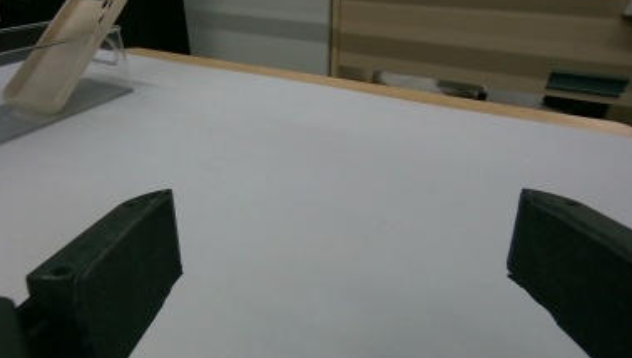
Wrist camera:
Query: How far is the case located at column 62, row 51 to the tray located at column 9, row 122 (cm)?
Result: Around 8.8 centimetres.
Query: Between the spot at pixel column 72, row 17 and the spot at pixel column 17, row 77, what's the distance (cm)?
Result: Around 13.4 centimetres.
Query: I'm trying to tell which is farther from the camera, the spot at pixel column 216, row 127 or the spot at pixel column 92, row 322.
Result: The spot at pixel column 216, row 127.
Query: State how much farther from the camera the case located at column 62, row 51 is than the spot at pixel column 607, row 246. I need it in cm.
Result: Around 29.4 centimetres.
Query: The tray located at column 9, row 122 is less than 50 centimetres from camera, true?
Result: Yes.
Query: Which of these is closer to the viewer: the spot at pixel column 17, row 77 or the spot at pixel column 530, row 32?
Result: The spot at pixel column 17, row 77.
